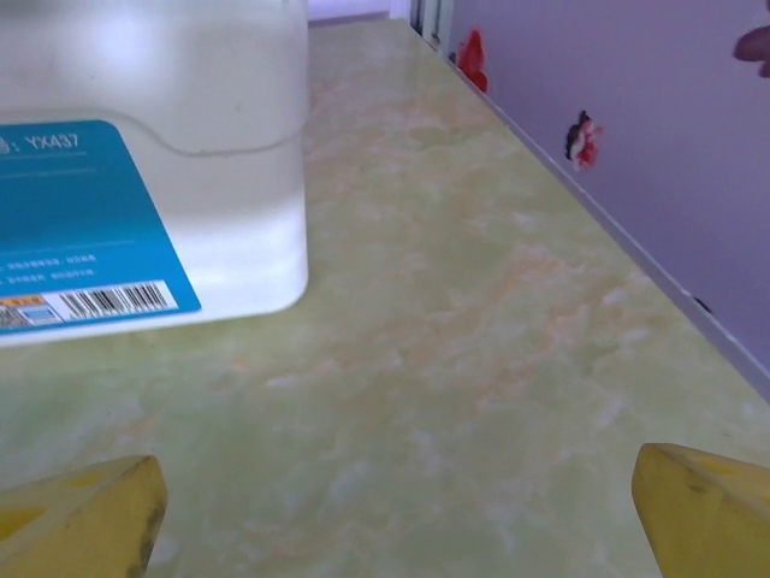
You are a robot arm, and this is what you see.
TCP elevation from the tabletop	9.8 cm
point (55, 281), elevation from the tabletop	5.0 cm
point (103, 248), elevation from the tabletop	6.5 cm
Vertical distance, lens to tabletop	19.3 cm
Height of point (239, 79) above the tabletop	12.8 cm
